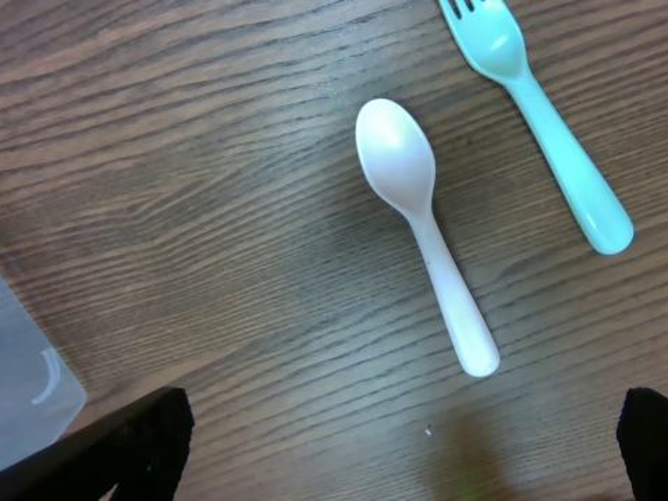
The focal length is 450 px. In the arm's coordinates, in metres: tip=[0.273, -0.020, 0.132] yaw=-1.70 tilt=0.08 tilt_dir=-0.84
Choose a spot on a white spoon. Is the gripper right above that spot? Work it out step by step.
White spoon: pixel (397, 160)
Spot straight below the gripper: (384, 217)
Error right in the image ≈ 0.006 m
Error up in the image ≈ 0.031 m
Image right, in the arm's axes = (cos(yaw), sin(yaw)) = (cos(-1.70), sin(-1.70)) = (-0.129, -0.992)
Image up, in the arm's axes = (-sin(yaw), cos(yaw)) = (0.992, -0.129)
Move = error right × image right + error up × image up = 0.006 × (-0.129, -0.992) + 0.031 × (0.992, -0.129) = (0.030, -0.010) m
Target = tip + move = (0.273, -0.020) + (0.030, -0.010) = (0.303, -0.030) m
Length of the move = √(0.030² + (-0.010)²) = 0.032 m
Lined up (within 0.02 m)? 0.032 ≥ 0.02, so no
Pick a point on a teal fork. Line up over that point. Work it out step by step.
Teal fork: pixel (483, 27)
Spot straight below the gripper: (384, 217)
Error right in the image ≈ 0.042 m
Error up in the image ≈ 0.086 m
Image right, in the arm's axes = (cos(yaw), sin(yaw)) = (cos(-1.70), sin(-1.70)) = (-0.129, -0.992)
Image up, in the arm's axes = (-sin(yaw), cos(yaw)) = (0.992, -0.129)
Move = error right × image right + error up × image up = 0.042 × (-0.129, -0.992) + 0.086 × (0.992, -0.129) = (0.080, -0.053) m
Target = tip + move = (0.273, -0.020) + (0.080, -0.053) = (0.353, -0.073) m
Length of the move = √(0.080² + (-0.053)²) = 0.096 m
Already lined up (within 0.02 m)? 0.096 ≥ 0.02, so no
